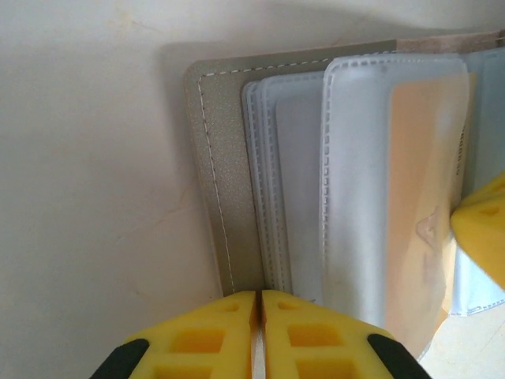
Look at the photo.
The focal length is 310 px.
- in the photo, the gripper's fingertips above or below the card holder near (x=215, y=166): Below.
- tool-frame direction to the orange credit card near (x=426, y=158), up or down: Up.
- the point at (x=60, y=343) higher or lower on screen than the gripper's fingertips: Lower.
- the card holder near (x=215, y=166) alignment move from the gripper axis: 0.4 inches to the left, then 1.7 inches up.
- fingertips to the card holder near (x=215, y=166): 1.7 inches.
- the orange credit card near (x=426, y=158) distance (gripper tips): 2.5 inches.
